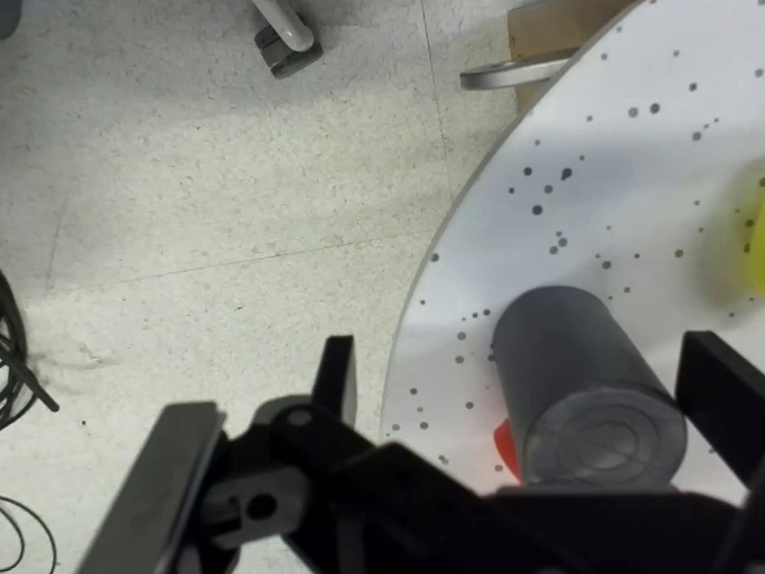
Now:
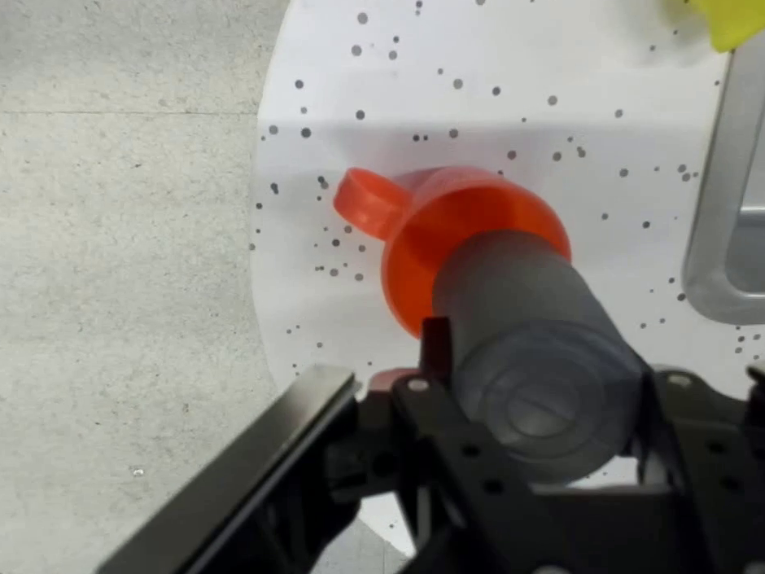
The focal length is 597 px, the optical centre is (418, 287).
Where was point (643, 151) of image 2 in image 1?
hidden
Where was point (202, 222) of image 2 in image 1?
[301, 349]
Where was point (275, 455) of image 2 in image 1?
on the gripper
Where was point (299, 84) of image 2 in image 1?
[411, 389]
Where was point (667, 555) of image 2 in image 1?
on the gripper
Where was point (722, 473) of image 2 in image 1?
on the gripper
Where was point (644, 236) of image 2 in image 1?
hidden
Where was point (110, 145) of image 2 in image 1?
[213, 294]
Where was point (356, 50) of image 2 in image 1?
[457, 357]
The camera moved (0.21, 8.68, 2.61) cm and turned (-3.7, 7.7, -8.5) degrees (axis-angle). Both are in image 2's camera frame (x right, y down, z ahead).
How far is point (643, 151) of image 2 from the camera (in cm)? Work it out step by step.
Match in image 1: hidden, so can't triangulate
Depth by eye ≈ 20.9 cm
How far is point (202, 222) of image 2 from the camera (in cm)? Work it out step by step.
Match in image 1: (301, 349)
Lens distortion: small
Corrected for the turn = (301, 349) rotated by (3.7, -7.7, 8.5) degrees = (210, 287)
Shift in y = 287 - 222 = 65 px
Pixels from centre = 287 - 287 = 0 px
Depth = (focal length · move down - pixels from centre · move ahead) / shift = (597 · 8.68 - 0 · 2.61) / 65 = (5181.96 - 0) / 65 = 5181.96 / 65 = 79.7 cm
